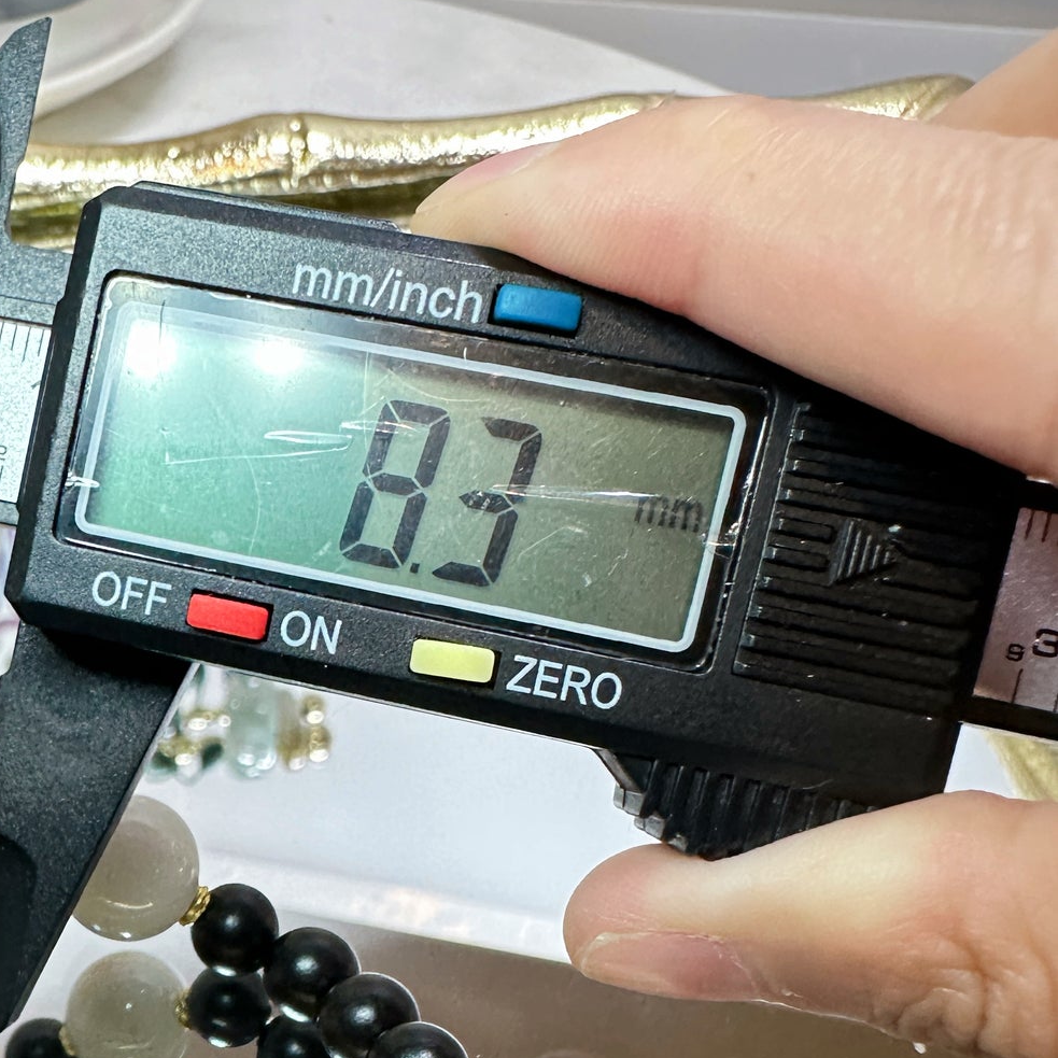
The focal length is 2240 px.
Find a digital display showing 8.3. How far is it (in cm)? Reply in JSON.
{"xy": [401, 462], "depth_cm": 15.0}
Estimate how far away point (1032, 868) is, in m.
0.13
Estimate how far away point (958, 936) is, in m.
0.14
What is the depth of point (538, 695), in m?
0.15
